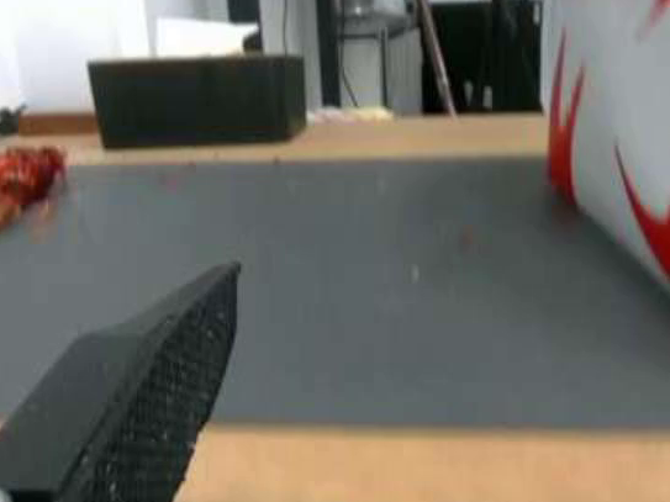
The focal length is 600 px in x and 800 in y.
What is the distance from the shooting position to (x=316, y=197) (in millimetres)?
513

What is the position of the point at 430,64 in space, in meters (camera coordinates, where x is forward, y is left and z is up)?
(2.703, -0.436, 0.636)

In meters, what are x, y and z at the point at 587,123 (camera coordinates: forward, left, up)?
(0.349, -0.155, 0.059)

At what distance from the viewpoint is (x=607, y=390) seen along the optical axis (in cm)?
22.8

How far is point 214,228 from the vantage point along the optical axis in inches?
18.19

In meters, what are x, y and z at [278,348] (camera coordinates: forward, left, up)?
(0.294, 0.026, -0.035)

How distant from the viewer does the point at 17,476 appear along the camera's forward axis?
0.241 feet

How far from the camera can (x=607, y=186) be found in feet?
1.096

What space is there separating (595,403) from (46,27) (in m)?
0.876

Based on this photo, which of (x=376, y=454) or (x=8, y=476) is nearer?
(x=8, y=476)

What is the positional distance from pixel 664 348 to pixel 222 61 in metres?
0.570

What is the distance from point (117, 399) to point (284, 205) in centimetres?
41.7

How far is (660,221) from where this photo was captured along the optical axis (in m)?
0.275

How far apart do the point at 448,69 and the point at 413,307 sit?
8.171 feet

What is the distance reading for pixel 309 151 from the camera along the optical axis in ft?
2.219

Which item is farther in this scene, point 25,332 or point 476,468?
point 25,332

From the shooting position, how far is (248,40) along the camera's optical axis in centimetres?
75.7

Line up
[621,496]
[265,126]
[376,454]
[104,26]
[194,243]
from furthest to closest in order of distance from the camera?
1. [104,26]
2. [265,126]
3. [194,243]
4. [376,454]
5. [621,496]

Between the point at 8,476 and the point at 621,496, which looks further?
the point at 621,496

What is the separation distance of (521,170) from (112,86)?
0.479 meters

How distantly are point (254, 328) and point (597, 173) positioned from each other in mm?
213

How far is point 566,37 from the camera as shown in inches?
14.59

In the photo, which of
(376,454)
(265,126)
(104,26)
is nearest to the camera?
(376,454)
